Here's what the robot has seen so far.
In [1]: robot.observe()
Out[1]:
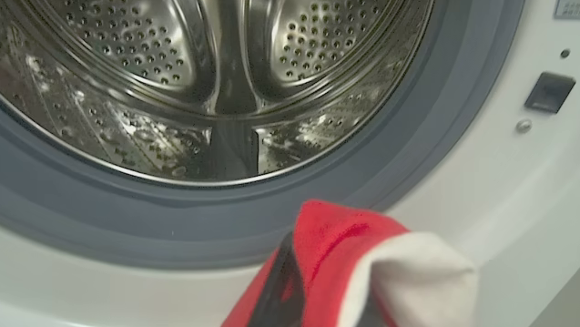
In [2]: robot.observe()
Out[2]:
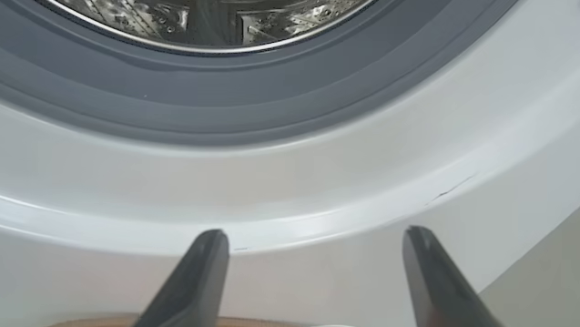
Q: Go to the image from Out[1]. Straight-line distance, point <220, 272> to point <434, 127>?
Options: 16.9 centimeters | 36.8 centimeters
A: 16.9 centimeters
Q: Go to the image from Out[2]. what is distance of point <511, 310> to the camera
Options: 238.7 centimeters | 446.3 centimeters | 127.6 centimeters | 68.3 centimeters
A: 68.3 centimeters
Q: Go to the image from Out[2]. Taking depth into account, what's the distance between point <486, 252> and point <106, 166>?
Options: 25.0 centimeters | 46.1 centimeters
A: 25.0 centimeters
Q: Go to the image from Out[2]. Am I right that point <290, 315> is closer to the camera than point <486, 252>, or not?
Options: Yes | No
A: No
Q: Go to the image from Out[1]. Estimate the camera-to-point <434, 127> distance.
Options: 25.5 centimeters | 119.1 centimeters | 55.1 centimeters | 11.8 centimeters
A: 25.5 centimeters
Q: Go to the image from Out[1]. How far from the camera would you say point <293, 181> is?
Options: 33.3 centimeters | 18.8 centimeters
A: 33.3 centimeters
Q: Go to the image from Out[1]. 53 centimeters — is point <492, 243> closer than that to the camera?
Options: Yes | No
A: Yes
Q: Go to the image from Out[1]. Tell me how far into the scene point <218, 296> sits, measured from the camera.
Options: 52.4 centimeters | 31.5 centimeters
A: 31.5 centimeters
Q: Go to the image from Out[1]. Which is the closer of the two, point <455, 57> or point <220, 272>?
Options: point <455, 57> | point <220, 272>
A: point <455, 57>
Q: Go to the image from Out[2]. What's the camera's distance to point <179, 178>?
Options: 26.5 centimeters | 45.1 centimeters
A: 26.5 centimeters
